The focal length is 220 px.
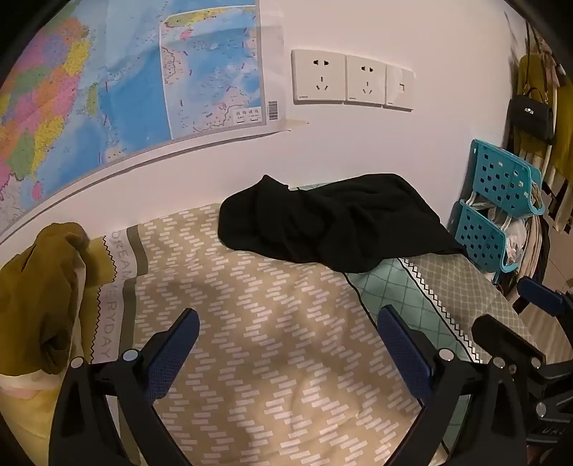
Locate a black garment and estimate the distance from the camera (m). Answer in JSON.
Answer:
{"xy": [333, 222], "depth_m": 0.253}

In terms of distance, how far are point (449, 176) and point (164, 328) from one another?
73.4 cm

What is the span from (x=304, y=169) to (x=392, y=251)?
0.632 ft

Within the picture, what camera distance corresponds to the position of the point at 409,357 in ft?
0.227

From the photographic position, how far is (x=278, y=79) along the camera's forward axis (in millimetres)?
245

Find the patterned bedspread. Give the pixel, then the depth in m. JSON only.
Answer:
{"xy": [258, 323], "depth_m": 0.220}

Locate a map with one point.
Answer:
(107, 90)

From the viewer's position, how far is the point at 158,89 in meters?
0.198

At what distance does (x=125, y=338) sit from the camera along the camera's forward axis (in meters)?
0.197

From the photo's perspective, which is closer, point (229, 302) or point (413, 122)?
point (229, 302)

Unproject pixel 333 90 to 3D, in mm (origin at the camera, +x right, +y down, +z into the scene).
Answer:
(73, -241, 273)

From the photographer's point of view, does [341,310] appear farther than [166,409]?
Yes

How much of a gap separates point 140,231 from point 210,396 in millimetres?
271

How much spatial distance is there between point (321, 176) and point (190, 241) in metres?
0.245

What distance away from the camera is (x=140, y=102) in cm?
19.8

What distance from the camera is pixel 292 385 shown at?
168 mm

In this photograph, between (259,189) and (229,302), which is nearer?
(229,302)

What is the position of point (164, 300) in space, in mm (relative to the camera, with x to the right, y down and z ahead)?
(-155, 69, 240)

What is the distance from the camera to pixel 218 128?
0.871 ft

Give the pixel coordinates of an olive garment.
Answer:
[39, 287]

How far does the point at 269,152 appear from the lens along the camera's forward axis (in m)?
0.315

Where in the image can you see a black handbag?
(530, 115)
